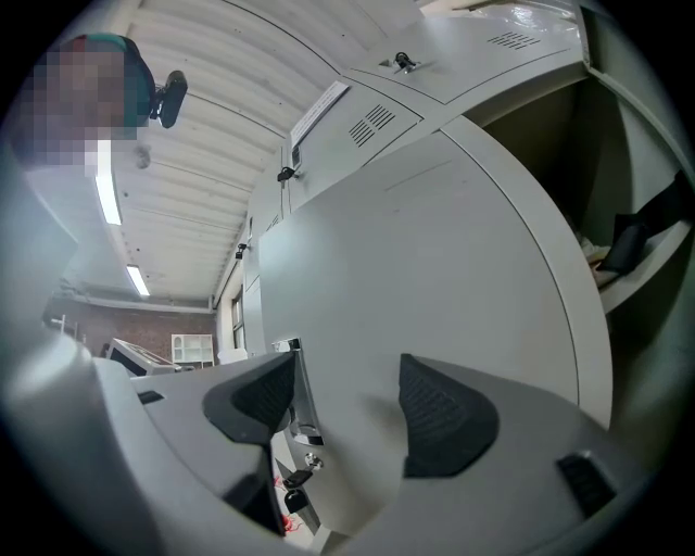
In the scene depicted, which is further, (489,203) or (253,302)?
(253,302)

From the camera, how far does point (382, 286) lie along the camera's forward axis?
0.113 metres

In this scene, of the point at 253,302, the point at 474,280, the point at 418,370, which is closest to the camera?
the point at 418,370

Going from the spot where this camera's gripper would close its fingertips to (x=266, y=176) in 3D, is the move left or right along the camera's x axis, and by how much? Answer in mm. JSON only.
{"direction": "left", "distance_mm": 274}

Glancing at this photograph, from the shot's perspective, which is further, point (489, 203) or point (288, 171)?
point (288, 171)

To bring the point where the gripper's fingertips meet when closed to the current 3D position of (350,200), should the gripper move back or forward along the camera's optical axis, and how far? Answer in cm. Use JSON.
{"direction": "forward", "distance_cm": 3.1}

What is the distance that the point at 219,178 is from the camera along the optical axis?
130.4 centimetres

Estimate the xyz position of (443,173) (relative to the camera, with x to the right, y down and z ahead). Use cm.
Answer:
(7.6, -8.0, 10.7)

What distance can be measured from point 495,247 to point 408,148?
0.111 metres

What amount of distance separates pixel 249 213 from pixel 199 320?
4.505 m

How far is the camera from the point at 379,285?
4.49 inches

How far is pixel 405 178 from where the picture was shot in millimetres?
119

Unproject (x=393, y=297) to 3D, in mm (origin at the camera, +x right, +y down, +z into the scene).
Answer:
(31, 16, 109)

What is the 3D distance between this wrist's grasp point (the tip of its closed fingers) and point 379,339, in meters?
0.030

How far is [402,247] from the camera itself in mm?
112

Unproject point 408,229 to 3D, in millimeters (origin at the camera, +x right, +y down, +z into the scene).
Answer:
(44, -32, 112)

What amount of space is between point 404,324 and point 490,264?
0.225ft

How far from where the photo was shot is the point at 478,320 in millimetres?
84

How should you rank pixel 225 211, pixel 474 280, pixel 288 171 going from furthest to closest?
pixel 225 211 > pixel 288 171 > pixel 474 280

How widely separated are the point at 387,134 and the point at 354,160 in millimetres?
56

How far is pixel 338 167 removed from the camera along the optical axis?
0.222 meters

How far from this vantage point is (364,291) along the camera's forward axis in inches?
4.65

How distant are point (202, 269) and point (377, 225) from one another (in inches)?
144.89

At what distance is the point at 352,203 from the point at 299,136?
404 mm

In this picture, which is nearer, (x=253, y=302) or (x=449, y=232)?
(x=449, y=232)

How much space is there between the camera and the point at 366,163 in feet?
0.606

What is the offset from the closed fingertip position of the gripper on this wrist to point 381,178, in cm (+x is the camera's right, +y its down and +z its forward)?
(3.6, -13.5, 2.1)
